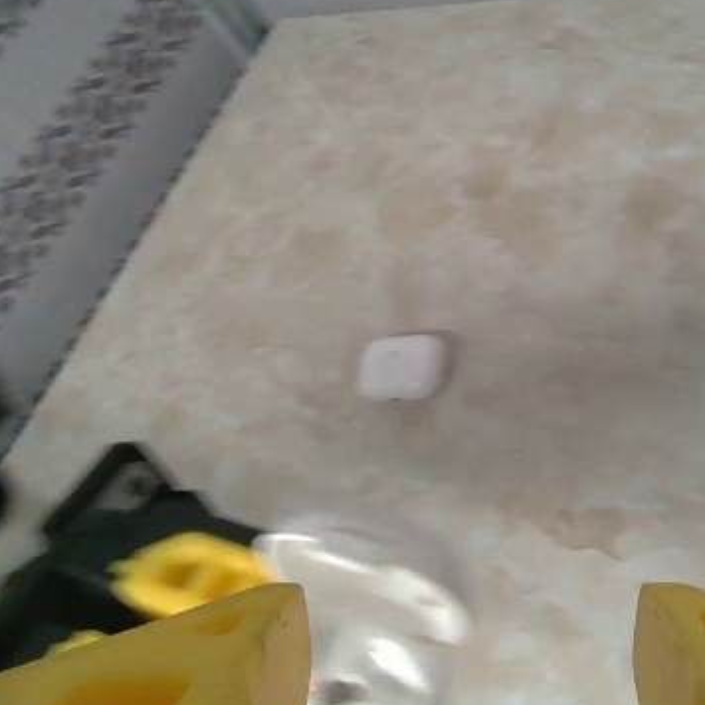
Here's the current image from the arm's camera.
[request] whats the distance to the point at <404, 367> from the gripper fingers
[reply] Something like 0.415 meters.
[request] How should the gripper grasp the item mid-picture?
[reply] Gently, by its sides
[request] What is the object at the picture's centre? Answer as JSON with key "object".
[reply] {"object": "small white rounded case"}
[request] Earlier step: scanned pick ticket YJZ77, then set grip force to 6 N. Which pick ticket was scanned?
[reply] YJZ77
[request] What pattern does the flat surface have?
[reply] Mottled, marble-like beige patches
